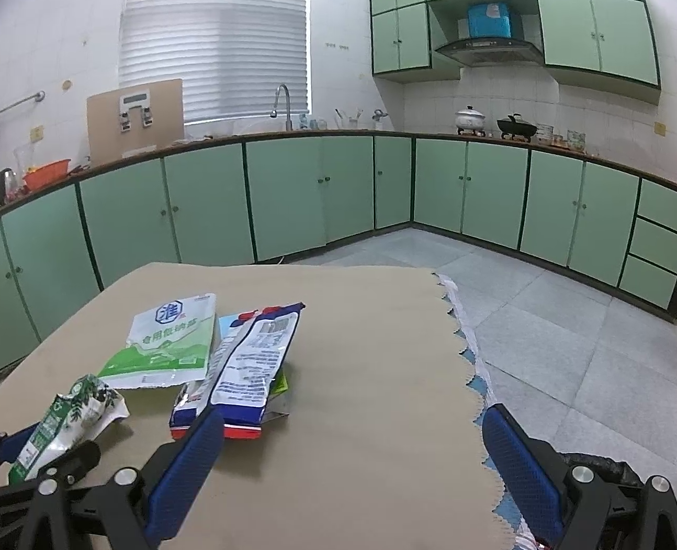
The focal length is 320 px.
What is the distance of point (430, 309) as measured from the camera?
33.5 cm

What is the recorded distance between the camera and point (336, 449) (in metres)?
0.184

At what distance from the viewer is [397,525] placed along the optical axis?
131mm

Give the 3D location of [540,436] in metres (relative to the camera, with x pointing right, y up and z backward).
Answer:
(0.548, -0.422, -0.660)

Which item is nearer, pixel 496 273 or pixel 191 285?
pixel 191 285

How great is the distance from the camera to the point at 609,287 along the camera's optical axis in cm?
139.5

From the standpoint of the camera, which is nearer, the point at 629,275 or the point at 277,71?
the point at 629,275

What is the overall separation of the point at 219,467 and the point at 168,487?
13.5 centimetres

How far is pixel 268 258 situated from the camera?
1822mm

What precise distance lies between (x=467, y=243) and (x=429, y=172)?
0.601 m

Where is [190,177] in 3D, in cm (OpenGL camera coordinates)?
(-71.9, 49.2, -140.0)

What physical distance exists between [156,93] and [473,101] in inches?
92.36

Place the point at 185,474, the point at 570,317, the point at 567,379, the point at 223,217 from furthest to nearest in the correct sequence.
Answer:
the point at 223,217 > the point at 570,317 > the point at 567,379 > the point at 185,474

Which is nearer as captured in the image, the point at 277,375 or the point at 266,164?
the point at 277,375

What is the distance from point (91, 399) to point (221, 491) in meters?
0.123

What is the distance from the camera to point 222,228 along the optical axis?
159.5 centimetres

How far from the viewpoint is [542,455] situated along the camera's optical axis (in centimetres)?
6.6

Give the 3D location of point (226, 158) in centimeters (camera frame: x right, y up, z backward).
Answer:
(-56.7, 59.9, -148.9)

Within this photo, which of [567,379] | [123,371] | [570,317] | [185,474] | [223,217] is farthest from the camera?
[223,217]

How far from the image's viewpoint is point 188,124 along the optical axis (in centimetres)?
174.5

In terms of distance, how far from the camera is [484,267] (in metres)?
1.748

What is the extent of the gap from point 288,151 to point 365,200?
0.690 meters

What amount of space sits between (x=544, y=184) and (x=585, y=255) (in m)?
0.492
